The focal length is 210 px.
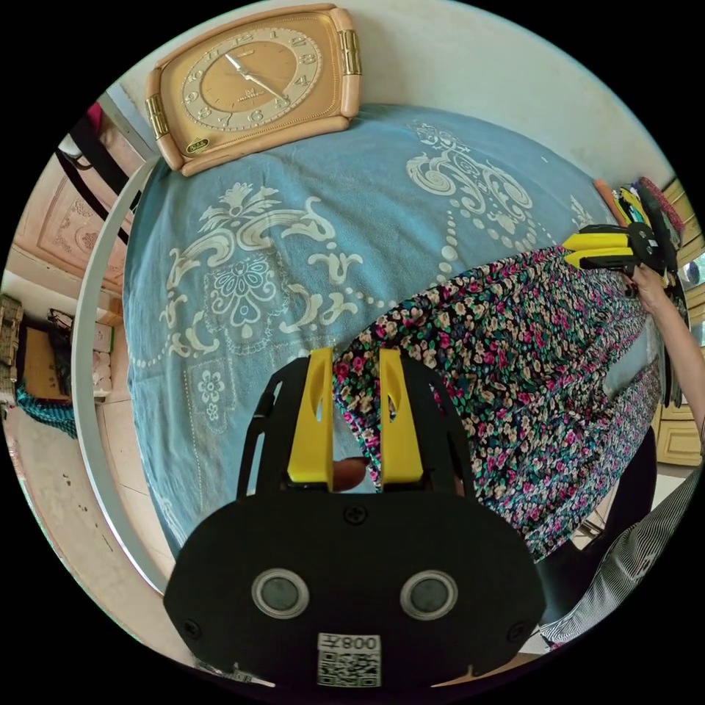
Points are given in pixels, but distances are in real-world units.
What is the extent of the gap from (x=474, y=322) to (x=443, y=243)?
10.9 centimetres

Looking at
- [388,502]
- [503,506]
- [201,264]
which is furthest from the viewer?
[201,264]

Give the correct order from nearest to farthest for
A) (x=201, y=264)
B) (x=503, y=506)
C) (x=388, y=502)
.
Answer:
(x=388, y=502), (x=503, y=506), (x=201, y=264)

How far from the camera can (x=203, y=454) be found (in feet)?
0.65

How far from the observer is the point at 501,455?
187 mm

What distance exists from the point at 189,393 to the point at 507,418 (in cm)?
37.9

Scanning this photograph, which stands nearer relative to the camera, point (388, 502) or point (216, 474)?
point (388, 502)

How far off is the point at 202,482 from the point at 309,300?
26.7 centimetres

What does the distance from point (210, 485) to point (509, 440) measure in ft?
1.20

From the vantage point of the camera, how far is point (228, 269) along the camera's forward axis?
0.722 ft

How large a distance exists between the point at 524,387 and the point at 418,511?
0.24 metres

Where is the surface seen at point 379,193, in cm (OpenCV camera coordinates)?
(3.3, -22.8, 23.1)

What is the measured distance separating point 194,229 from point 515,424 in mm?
524

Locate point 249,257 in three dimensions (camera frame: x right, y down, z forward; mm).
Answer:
(-133, -128, 221)

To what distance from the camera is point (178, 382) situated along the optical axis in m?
0.20

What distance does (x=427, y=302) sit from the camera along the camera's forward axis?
0.643ft

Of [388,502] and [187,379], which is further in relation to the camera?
[187,379]

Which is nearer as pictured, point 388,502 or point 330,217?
point 388,502

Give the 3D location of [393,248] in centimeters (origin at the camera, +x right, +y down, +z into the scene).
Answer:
(4.5, -13.1, 22.2)

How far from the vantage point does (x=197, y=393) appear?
205 millimetres

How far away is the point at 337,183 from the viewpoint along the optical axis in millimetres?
232

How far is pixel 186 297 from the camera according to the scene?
21.6 centimetres

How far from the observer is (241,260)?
221 millimetres
